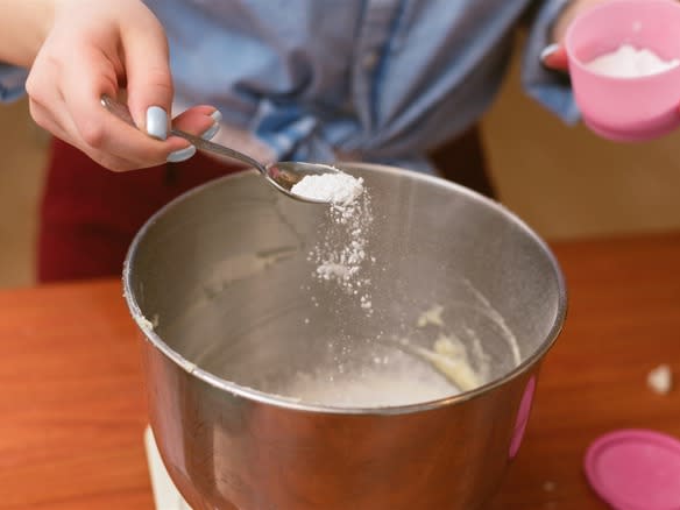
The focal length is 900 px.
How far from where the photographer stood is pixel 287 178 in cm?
62

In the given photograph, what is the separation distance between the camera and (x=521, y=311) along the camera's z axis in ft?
2.10

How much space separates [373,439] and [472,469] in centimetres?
9

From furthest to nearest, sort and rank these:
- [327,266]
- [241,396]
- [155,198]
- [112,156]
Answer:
[155,198] → [327,266] → [112,156] → [241,396]

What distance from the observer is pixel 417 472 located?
1.64 feet

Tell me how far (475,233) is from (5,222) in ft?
5.56

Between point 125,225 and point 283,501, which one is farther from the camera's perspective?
point 125,225

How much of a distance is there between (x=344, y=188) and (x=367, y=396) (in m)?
0.18

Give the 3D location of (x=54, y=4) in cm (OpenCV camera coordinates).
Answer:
(-20, -18, 64)

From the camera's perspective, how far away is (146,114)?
20.6 inches

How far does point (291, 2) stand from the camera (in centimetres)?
80

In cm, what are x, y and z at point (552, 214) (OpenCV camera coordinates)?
(52, -10, 219)

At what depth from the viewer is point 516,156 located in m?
2.40

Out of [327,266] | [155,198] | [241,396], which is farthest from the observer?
[155,198]

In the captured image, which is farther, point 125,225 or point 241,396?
point 125,225

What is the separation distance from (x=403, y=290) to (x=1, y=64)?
39 cm

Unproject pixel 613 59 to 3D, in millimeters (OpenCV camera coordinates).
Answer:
(239, -171, 783)

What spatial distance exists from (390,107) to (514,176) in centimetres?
149

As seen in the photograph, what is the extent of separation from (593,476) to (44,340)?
478 mm

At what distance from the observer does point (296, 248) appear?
689mm

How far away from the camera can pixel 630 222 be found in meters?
2.16

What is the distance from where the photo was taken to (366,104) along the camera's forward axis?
2.91 ft
